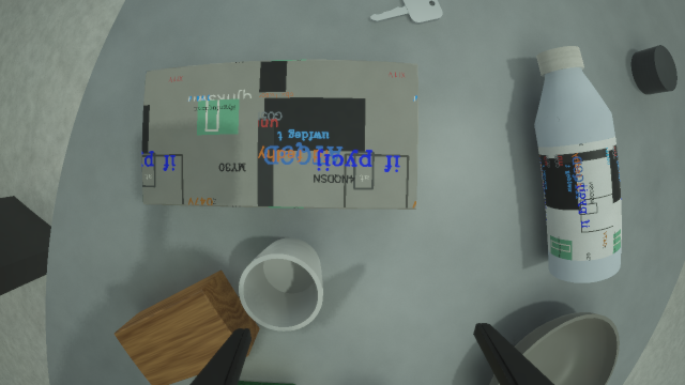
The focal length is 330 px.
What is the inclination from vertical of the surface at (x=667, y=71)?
90 deg

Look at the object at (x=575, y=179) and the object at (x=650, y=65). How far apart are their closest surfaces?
0.092 m

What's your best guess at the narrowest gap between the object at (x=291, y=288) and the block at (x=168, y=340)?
0.020 m

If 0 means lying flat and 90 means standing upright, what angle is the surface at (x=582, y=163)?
38 deg

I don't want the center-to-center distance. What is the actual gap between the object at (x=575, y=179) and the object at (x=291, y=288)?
0.143 m

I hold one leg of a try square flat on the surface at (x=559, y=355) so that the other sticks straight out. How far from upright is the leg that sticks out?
0 deg

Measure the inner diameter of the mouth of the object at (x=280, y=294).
0.038 m

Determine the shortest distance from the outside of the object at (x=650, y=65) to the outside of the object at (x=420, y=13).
0.185 m

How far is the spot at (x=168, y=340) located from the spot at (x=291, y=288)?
0.085 m

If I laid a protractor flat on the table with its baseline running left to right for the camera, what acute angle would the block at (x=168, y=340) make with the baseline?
28 deg

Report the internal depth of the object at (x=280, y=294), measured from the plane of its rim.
0.040 m

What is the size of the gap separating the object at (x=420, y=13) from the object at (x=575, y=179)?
0.065 m

